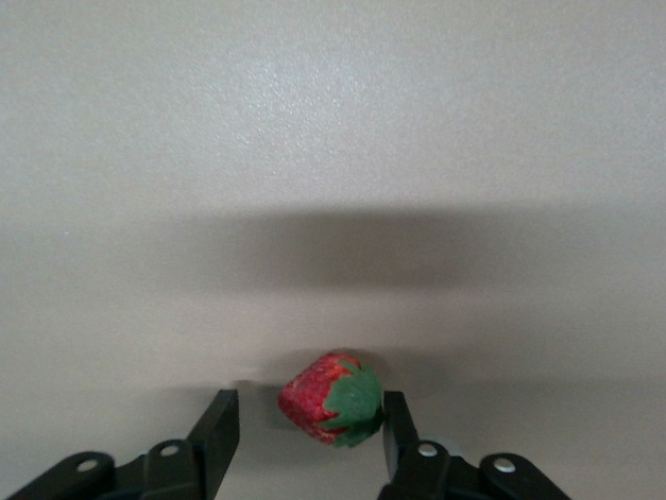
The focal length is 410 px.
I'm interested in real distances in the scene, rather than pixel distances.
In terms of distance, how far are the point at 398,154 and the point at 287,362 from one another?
0.286 ft

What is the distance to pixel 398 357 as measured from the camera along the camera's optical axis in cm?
15.4

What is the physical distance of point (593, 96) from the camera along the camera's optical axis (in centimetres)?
13.5

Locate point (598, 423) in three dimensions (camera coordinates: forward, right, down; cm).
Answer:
(15.5, 10.2, 6.6)

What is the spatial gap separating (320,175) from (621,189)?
104 millimetres

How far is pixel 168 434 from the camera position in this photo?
0.17m

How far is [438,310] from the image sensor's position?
0.15 m

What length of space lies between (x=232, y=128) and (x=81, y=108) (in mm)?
54

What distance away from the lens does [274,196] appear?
147 mm

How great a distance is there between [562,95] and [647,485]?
0.500ft

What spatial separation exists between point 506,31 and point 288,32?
7.1 cm

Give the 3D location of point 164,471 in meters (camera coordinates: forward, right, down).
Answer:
(0.103, -0.043, 0.056)

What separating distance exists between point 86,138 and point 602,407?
0.705 ft

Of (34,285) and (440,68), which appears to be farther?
(34,285)

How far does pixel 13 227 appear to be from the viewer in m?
0.15

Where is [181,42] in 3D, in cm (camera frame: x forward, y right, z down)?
(14.0, -5.1, -7.0)

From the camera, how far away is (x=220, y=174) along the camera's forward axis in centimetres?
14.6

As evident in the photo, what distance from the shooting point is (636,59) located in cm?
13.3

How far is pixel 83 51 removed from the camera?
14.2 cm
